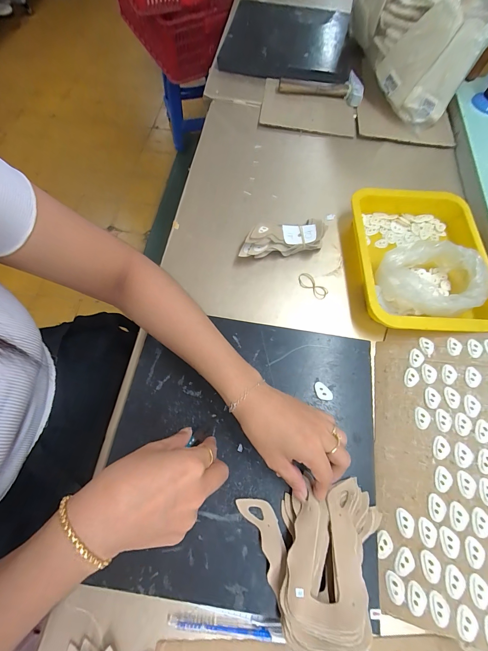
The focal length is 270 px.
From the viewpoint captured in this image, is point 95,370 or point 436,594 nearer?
point 436,594

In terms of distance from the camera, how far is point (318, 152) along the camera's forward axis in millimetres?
553

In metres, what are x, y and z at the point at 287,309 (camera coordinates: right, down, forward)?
(0.065, -0.024, 0.413)

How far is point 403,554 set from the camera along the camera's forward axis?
29.5 centimetres

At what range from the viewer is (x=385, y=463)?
0.334 m

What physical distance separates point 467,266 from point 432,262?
4.4 centimetres

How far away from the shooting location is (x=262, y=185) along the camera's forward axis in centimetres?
50.5

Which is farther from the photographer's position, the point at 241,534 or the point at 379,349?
the point at 379,349

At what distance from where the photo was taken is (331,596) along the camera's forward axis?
0.830 feet

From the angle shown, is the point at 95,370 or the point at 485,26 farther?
the point at 485,26

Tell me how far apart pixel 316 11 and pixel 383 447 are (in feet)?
3.479

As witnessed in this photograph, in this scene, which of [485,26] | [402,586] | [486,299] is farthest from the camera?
[485,26]

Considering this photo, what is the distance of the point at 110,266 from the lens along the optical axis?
0.941 ft

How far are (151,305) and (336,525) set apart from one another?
0.300m

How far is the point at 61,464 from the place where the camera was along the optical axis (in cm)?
32.9

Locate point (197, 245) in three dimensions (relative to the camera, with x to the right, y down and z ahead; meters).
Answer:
(-0.079, -0.138, 0.470)

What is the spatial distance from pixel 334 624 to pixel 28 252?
1.415 feet

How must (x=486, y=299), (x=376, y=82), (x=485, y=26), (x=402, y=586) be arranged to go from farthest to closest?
(x=376, y=82) > (x=485, y=26) > (x=486, y=299) > (x=402, y=586)

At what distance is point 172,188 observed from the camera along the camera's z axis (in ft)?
4.648

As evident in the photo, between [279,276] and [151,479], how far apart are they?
1.081ft

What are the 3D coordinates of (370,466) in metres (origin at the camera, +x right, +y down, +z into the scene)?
(0.149, 0.166, 0.321)

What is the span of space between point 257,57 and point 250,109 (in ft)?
0.625

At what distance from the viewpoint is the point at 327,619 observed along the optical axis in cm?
24.2
